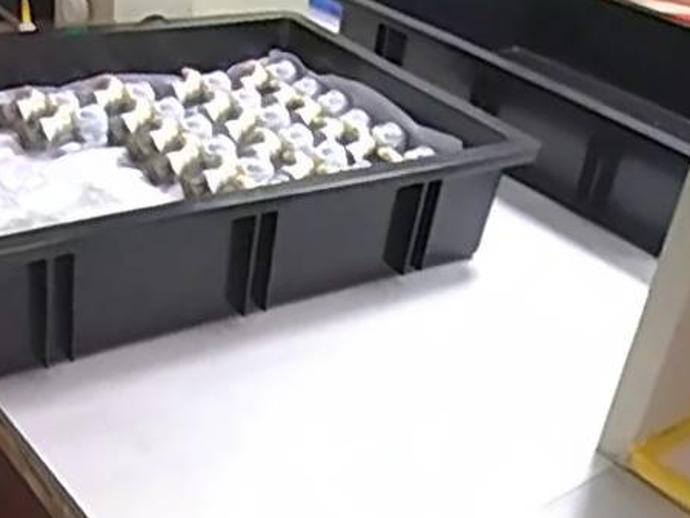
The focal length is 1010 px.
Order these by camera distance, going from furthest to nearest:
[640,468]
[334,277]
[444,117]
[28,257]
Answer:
[444,117], [334,277], [640,468], [28,257]

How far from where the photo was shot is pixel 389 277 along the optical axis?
687mm

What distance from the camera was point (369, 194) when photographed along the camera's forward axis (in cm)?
62.2

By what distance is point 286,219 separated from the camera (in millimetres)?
582

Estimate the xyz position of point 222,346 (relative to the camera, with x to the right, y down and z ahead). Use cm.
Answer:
(-7.3, 5.2, 59.5)

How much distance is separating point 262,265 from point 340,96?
0.883 feet

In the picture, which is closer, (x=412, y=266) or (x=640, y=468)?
(x=640, y=468)

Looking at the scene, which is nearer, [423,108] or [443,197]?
[443,197]

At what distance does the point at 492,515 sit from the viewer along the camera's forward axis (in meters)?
0.511

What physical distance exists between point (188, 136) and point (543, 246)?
0.922 feet

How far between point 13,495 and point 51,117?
0.854m

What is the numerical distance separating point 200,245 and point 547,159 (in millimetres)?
347

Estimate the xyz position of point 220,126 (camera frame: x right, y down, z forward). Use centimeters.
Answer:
(-9.3, -9.8, 74.9)

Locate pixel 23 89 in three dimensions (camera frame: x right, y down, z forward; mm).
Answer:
(-238, -126, 738)

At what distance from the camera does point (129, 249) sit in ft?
1.737

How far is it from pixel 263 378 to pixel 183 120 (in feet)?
0.802

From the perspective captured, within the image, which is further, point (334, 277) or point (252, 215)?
point (334, 277)

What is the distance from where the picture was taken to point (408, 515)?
19.92 inches

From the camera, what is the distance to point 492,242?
0.759 meters

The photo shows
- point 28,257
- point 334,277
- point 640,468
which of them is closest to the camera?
point 28,257

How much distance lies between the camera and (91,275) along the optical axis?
0.525m

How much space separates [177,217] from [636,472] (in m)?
0.278

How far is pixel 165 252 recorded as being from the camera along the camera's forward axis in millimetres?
545
